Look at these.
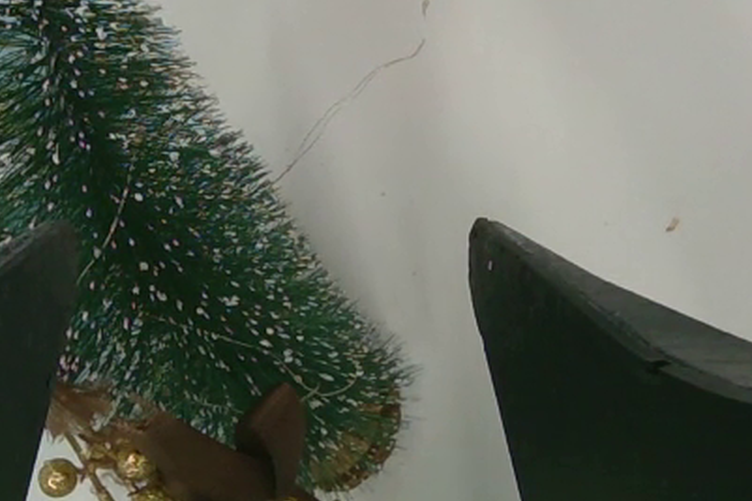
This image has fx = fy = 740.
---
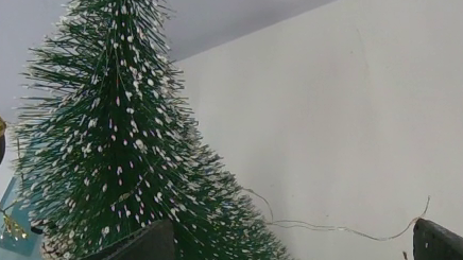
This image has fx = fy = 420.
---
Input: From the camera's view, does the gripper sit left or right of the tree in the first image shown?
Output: Right
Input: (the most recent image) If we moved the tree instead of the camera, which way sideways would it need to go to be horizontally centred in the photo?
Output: Right
